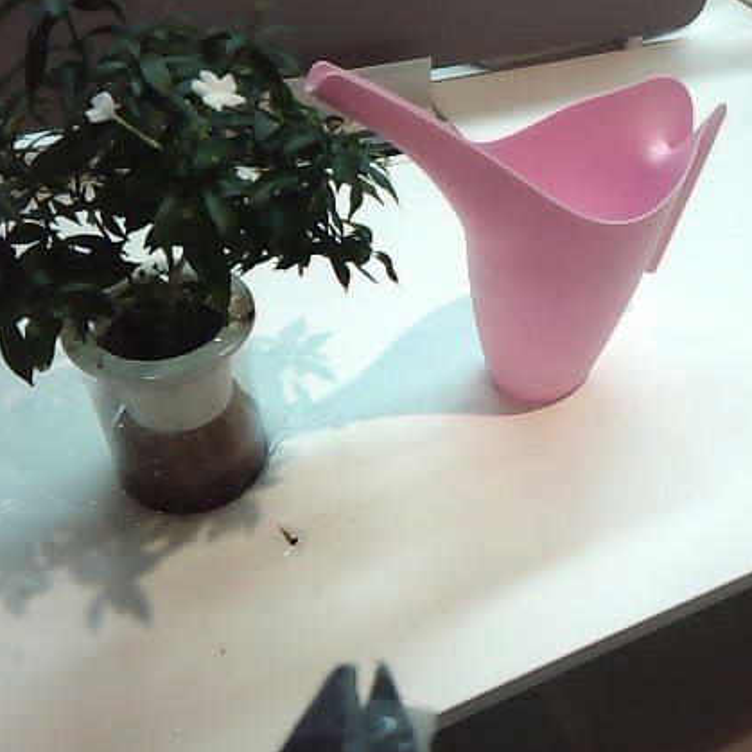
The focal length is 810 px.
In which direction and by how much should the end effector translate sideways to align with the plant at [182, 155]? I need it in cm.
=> left 10.6 cm
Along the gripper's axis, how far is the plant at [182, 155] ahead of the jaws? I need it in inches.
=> 11.4 in
